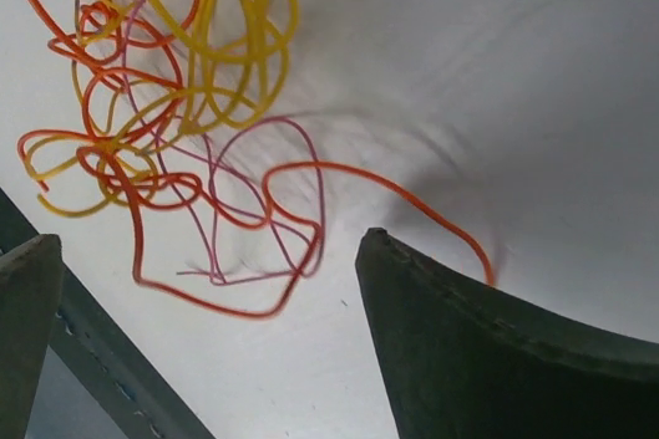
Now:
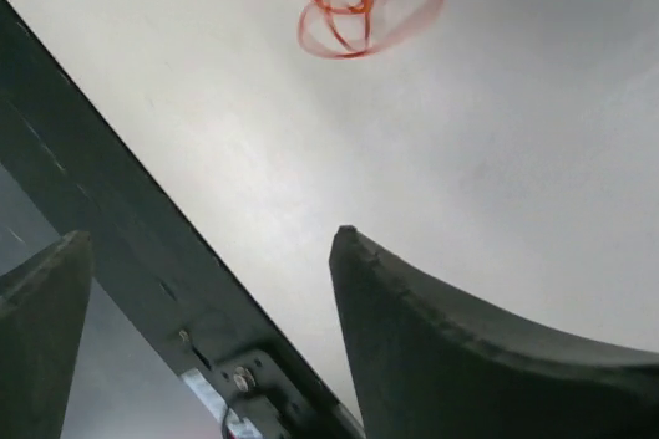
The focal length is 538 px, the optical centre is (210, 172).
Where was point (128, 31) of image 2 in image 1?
[236, 388]
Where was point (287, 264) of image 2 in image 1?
out of view
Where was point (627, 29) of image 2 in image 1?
out of view
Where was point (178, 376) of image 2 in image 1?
out of view
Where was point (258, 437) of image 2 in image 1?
out of view
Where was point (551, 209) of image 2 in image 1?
out of view
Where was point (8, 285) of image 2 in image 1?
on the gripper
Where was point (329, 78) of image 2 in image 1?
out of view
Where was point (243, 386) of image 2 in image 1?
out of view
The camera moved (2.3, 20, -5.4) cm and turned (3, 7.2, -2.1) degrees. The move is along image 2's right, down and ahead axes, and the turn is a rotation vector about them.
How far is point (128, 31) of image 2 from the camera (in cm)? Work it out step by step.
In image 1: (236, 388)
Lens distortion: small
With the camera's turn undone = (236, 388) rotated by (-3, -7.2, 2.1) degrees = (159, 422)
Parallax in y = 422 - 31 = 391 px
Pixels from centre = 422 - 172 = 250 px
Depth = (focal length * move down - pixels from centre * move ahead) / parallax = (538 * 20 - 250 * (-5.4)) / 391 = (10760 - (-1350)) / 391 = 12110 / 391 = 31.0 cm
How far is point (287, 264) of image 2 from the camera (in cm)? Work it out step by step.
In image 1: out of view, so can't triangulate
Estimated depth ≈ 32.5 cm
